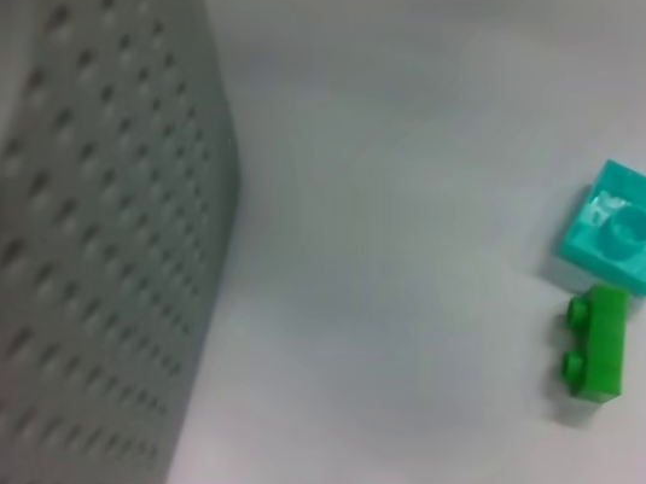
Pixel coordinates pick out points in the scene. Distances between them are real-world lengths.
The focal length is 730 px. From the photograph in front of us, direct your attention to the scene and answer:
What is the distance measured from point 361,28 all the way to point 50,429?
188mm

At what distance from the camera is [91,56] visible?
111mm

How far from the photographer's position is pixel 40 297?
0.359 ft

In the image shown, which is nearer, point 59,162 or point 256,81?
point 59,162

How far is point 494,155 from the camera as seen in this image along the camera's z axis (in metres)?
0.246

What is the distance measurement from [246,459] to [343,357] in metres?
0.041

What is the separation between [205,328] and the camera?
21.5cm

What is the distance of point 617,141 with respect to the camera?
0.807 feet

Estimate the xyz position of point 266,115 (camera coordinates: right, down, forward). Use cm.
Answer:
(-2.0, -4.4, 25.4)

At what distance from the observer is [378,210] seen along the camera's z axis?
0.790ft

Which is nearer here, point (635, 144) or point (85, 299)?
point (85, 299)

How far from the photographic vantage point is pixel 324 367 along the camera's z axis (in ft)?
0.735

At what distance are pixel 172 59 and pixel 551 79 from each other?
154 mm

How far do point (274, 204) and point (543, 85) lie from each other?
0.101 meters

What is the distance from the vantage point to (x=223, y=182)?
20.8 centimetres

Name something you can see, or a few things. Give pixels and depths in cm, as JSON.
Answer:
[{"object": "teal block", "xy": [629, 227], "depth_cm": 22.6}, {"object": "darker green block", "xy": [595, 342], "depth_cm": 20.9}]

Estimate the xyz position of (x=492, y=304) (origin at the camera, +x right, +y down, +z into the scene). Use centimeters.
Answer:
(5.2, 1.9, 22.9)

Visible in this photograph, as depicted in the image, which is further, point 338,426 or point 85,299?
point 338,426
